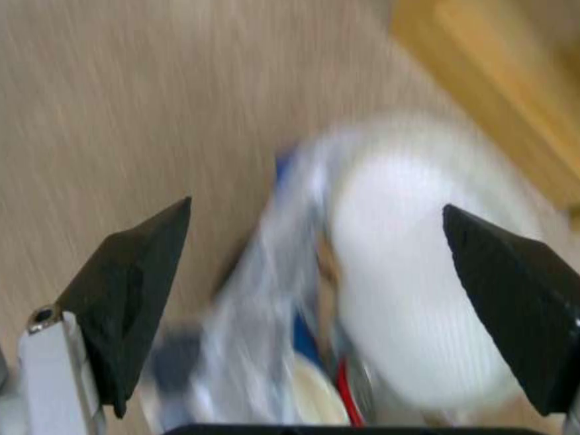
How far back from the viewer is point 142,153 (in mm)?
395

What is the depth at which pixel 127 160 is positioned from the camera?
0.39 m

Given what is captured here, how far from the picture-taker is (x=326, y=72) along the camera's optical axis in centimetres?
53.4

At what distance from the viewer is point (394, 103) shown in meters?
0.60

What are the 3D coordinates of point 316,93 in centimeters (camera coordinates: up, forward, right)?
(15.1, 52.1, 4.2)

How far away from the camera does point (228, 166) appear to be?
0.44 m

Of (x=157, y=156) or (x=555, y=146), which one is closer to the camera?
(x=157, y=156)

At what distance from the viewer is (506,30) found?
0.62 metres

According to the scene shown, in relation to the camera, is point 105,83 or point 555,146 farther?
point 555,146

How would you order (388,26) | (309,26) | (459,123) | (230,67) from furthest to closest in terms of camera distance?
(459,123), (388,26), (309,26), (230,67)

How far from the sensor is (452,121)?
2.175 ft

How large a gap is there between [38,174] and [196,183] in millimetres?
170

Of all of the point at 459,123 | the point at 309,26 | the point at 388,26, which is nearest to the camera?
the point at 309,26

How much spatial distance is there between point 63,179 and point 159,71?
0.15m

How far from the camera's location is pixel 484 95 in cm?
62.1

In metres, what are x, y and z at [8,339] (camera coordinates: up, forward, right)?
(-0.098, 0.343, -0.302)

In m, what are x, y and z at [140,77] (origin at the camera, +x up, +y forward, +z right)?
(0.132, 0.401, -0.188)

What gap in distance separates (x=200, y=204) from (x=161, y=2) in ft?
0.68

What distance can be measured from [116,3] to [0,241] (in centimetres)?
24.6

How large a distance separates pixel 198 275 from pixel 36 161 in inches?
7.89

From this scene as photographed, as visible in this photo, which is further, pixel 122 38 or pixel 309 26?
pixel 309 26

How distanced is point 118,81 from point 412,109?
50.0cm

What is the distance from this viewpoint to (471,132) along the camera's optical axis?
680 millimetres
